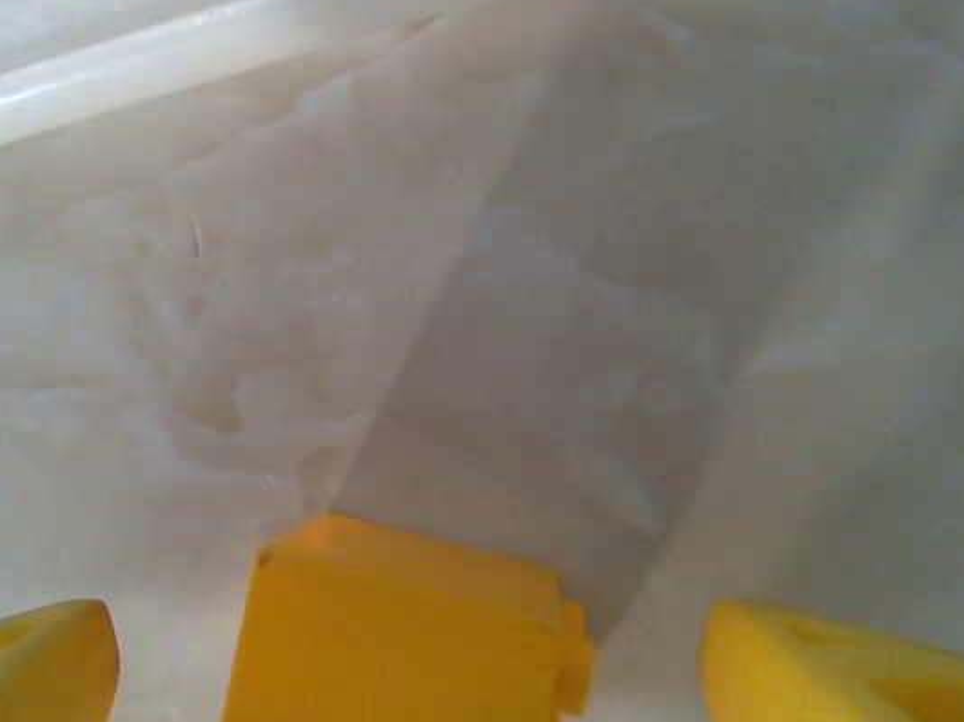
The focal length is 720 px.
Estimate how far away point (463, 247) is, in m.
0.12
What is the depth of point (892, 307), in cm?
10.7
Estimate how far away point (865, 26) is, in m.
0.11
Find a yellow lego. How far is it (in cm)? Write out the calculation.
Location: (407, 663)
Edges: (237, 646), (555, 713)
Size in pixels = √((555 - 237)² + (713 - 646)²) = 325 px
Actual size ≈ 3.9 cm
Depth = focal length × actual size / size in pixels = 720 × 3.9 / 325 = 8.6 cm
